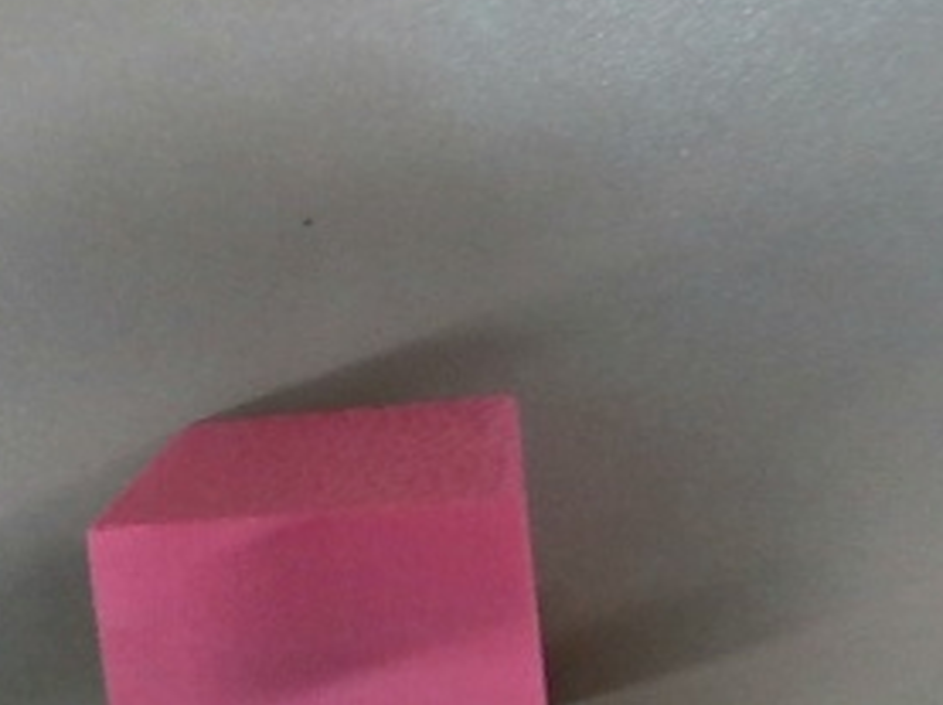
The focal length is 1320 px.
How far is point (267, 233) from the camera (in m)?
0.230
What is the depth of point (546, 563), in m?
0.235
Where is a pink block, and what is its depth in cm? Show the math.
Location: (314, 594)
Opposite edges: (110, 691), (540, 647)
Size in the image = √((540 − 110)² + (691 − 647)²) = 432 px
Physical size ≈ 5.9 cm
Depth = focal length × physical size ÷ size in the image = 1320 × 5.9 ÷ 432 = 18.0 cm
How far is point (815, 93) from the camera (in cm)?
22.3
